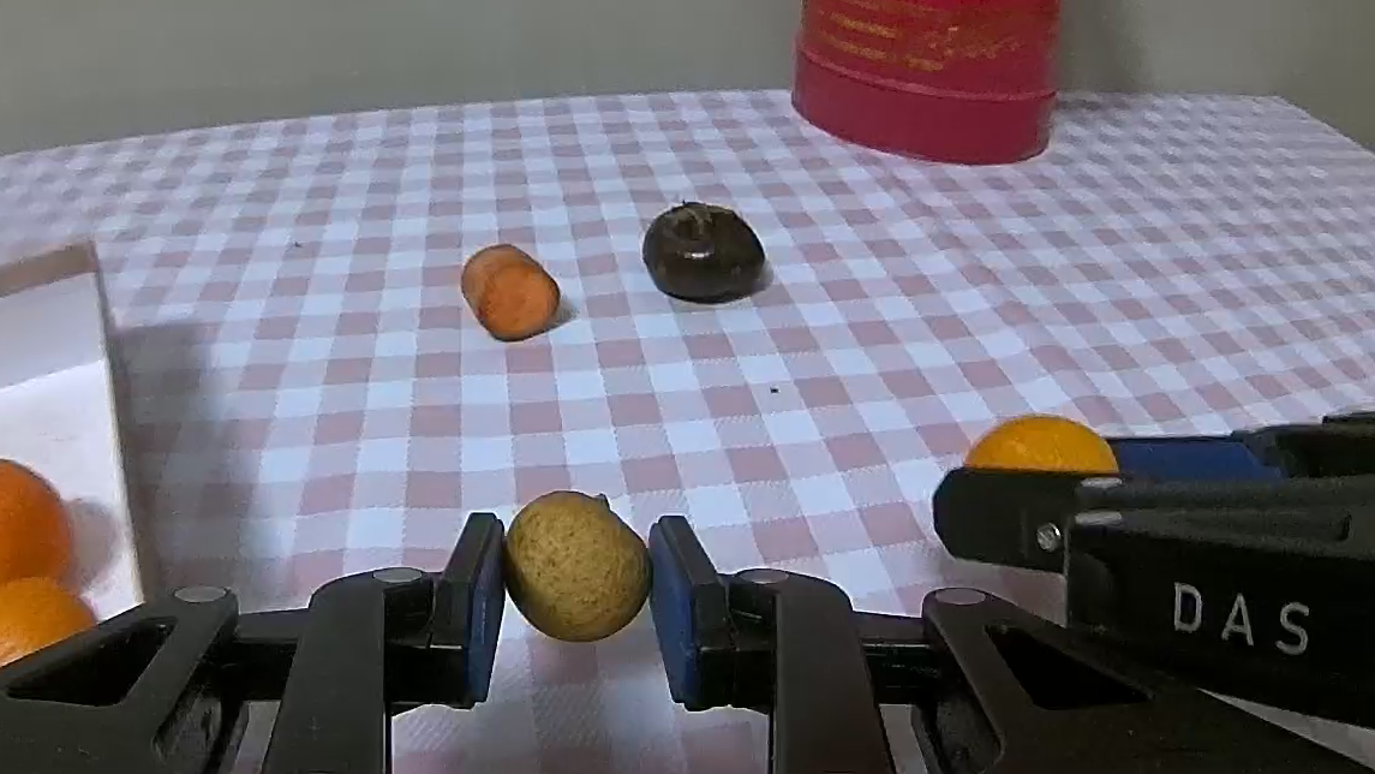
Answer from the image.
Query: With only the camera's flash lighting them and equally reflective surfaces, which should I tell someone will look brighter, the dark fruit near 703,251 or the small yellow-brown fruit near 577,564?
Result: the small yellow-brown fruit
Query: Rebuilding this photo as paper cutout layers, should the small yellow-brown fruit near 577,564 be placed in front of the dark fruit near 703,251?
Result: yes
Query: Suppose the image is mirrored top-to-bottom; is the dark fruit near 703,251 then positioned higher in it than the small yellow-brown fruit near 577,564?
Result: no
